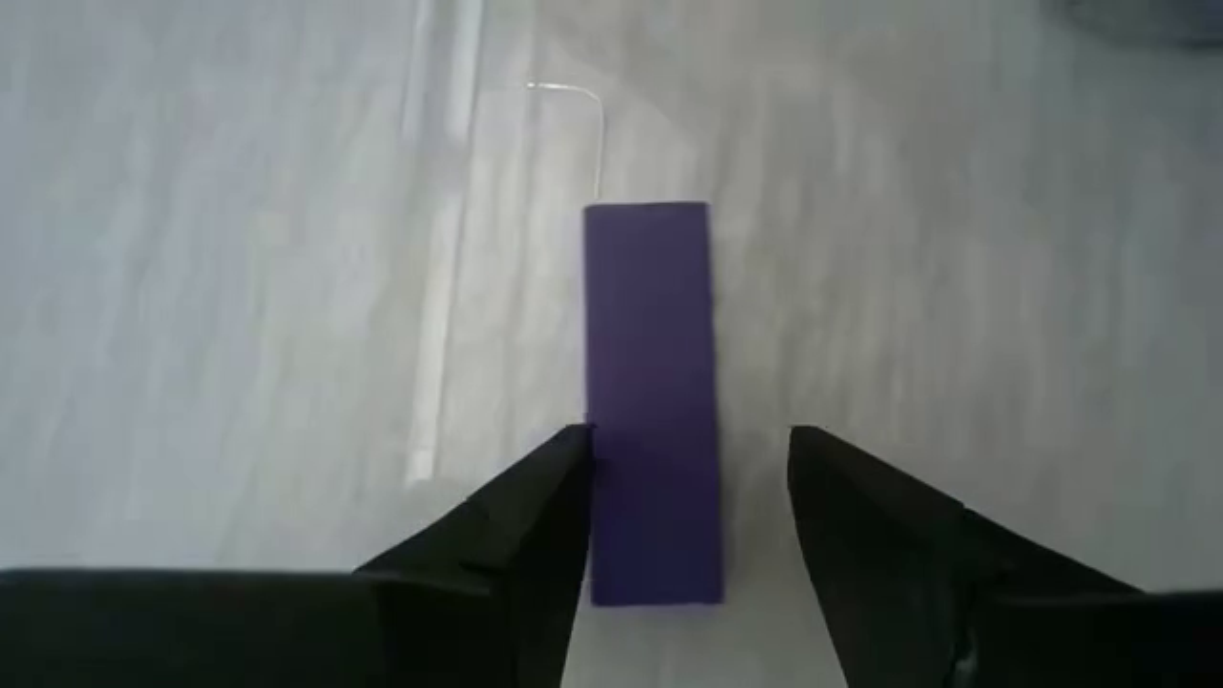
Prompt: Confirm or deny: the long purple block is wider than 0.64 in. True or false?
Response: True.

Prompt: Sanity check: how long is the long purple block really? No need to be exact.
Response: Approx. 3 in.

